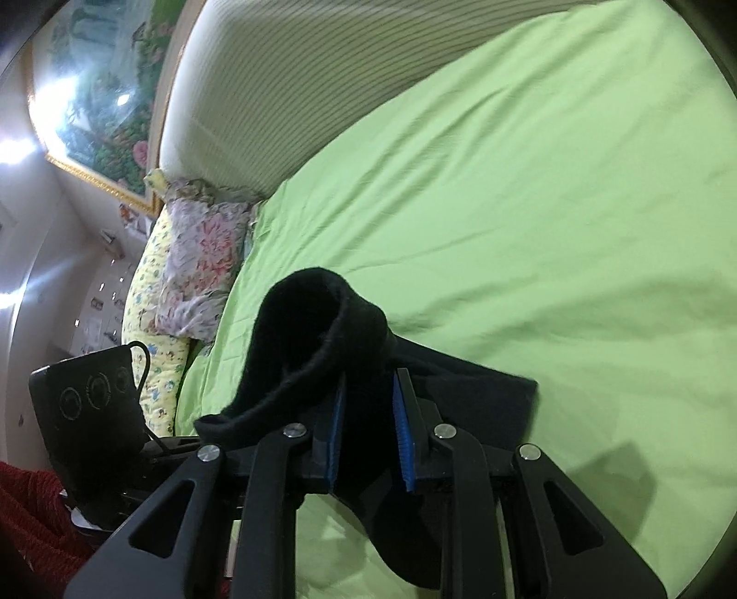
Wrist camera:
Query: Looking at this photo, what's the depth of the spot at (x=470, y=201)? Roughly is fine.
Result: Approx. 21 centimetres.
Query: The spot at (x=578, y=305) further away than the striped headboard at pixel (x=294, y=105)?
Result: Nope.
Query: The spot at (x=561, y=212) and the spot at (x=219, y=189): which of them is farther from the lens?
Result: The spot at (x=219, y=189).
Query: What is the true 3D distance from the striped headboard at pixel (x=294, y=105) to the spot at (x=157, y=373)? Roughly is fine.
Result: Approx. 71 centimetres.
Query: Distance to the spot at (x=157, y=373) exceeds distance to the spot at (x=433, y=437) by how much? Roughly is fine.
Result: Approx. 52 centimetres.
Query: Range to the spot at (x=560, y=460)? Roughly is fine.
Result: Approx. 10 centimetres.
